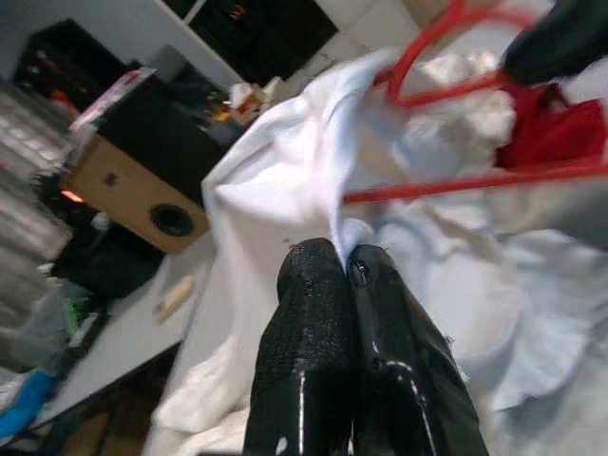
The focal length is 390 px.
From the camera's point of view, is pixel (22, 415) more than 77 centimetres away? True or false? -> true
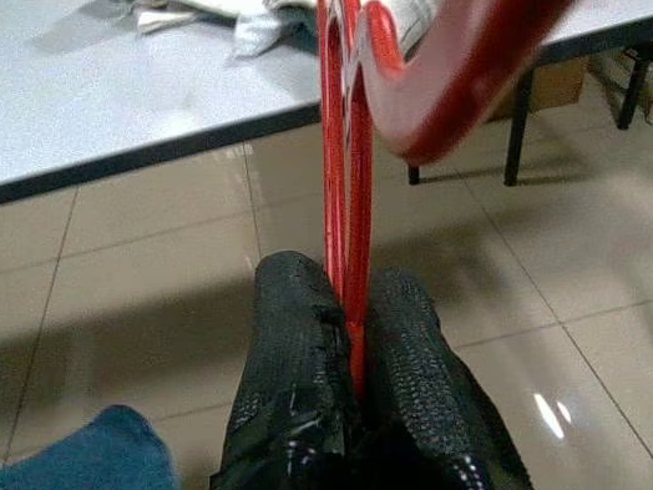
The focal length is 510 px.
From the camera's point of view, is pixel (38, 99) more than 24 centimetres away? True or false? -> true
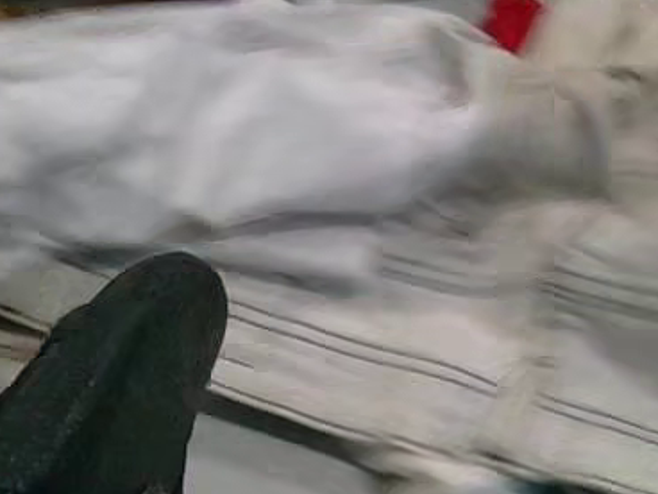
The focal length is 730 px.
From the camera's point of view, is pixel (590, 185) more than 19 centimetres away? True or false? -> true
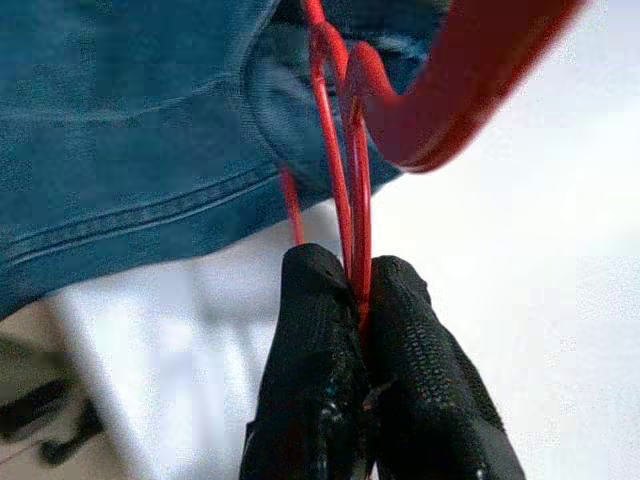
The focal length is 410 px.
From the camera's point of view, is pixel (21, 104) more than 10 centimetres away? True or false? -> true
